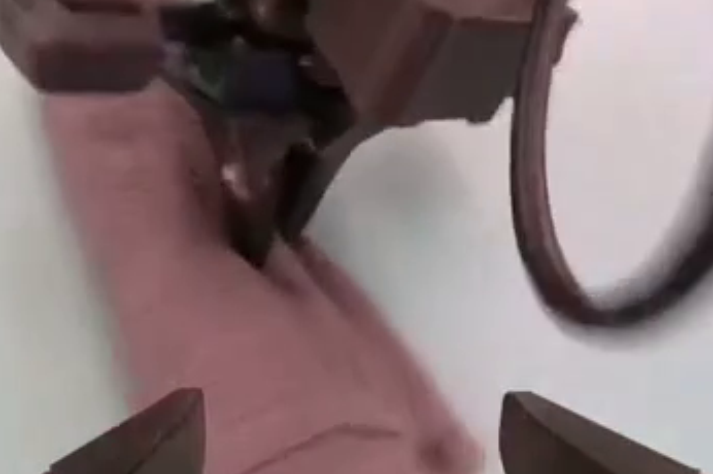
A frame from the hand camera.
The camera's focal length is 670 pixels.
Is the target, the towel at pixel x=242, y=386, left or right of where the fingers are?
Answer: left
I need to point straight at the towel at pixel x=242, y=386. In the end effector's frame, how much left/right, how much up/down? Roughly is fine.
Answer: left 0.03 metres; down 0.05 metres
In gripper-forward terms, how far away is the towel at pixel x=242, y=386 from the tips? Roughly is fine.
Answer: 0.11 metres
